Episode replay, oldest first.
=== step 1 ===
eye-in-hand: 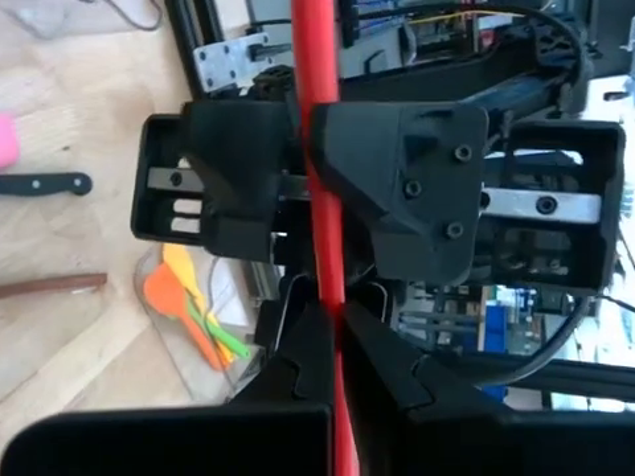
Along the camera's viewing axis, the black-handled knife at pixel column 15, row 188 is 304 mm out.
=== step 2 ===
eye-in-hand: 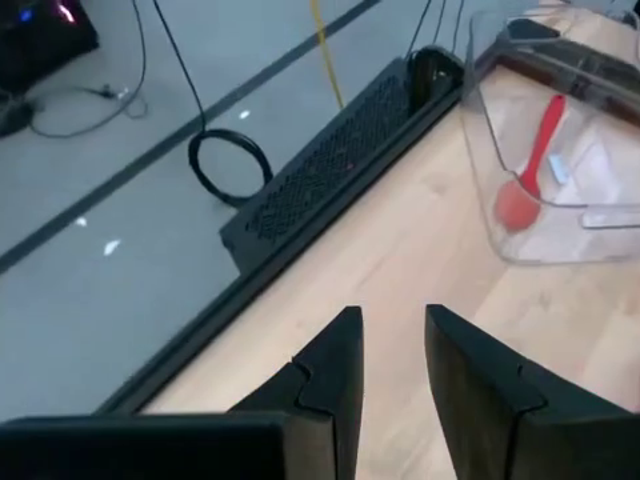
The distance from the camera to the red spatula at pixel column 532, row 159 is 447 mm.
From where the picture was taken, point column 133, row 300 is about 1379 mm away.
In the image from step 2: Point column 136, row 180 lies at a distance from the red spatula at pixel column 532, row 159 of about 1511 mm.
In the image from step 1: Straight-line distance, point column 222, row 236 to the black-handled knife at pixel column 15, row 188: 243 mm.
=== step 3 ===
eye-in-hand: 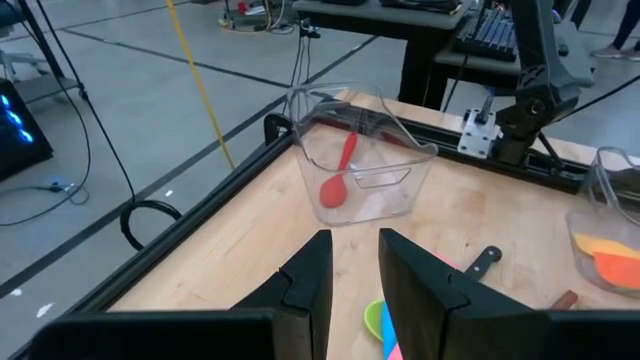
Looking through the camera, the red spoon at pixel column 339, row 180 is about 396 mm away.
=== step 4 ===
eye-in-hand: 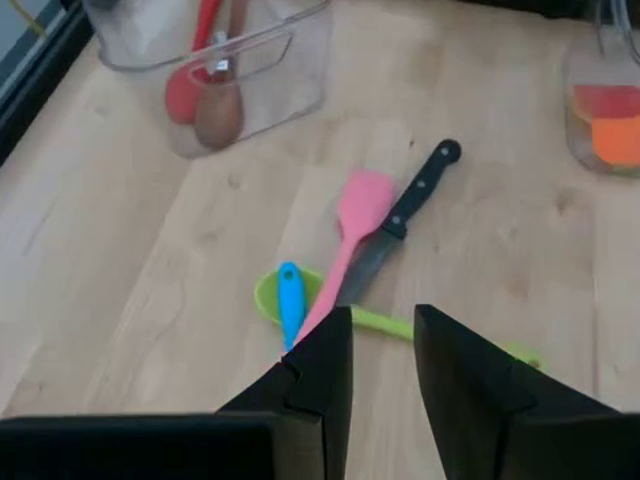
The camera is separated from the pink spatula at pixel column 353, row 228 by 323 mm.
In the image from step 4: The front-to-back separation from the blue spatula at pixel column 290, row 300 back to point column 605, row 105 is 58 mm.
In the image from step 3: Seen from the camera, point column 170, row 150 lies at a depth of 2120 mm.
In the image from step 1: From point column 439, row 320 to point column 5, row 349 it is 4988 mm.
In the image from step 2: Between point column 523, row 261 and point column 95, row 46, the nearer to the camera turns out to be point column 523, row 261.
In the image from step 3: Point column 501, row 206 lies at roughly 489 mm from the camera.
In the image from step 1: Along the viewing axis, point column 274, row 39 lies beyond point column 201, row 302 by 123 mm.
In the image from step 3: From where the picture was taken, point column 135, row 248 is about 1406 mm away.
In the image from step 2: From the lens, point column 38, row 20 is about 1946 mm away.
